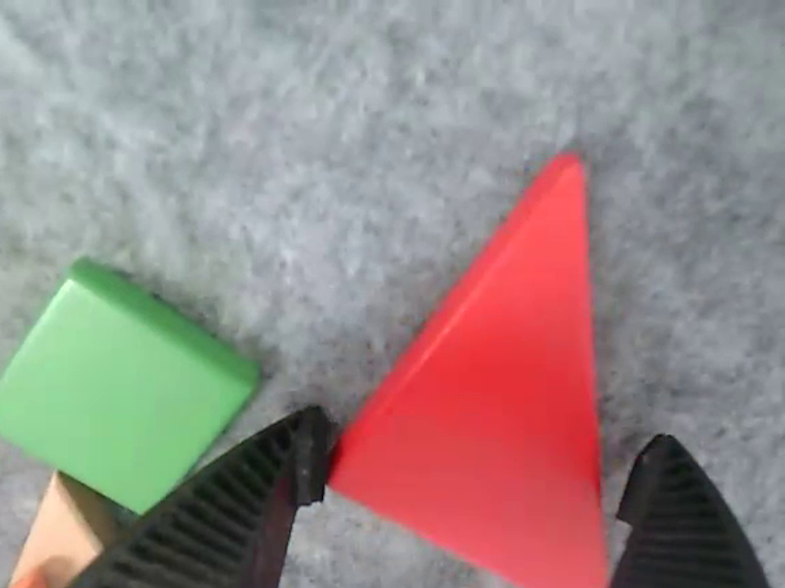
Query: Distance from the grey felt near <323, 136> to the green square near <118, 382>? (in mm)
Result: 53 millimetres.
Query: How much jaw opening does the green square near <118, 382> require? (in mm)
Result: 35 millimetres.
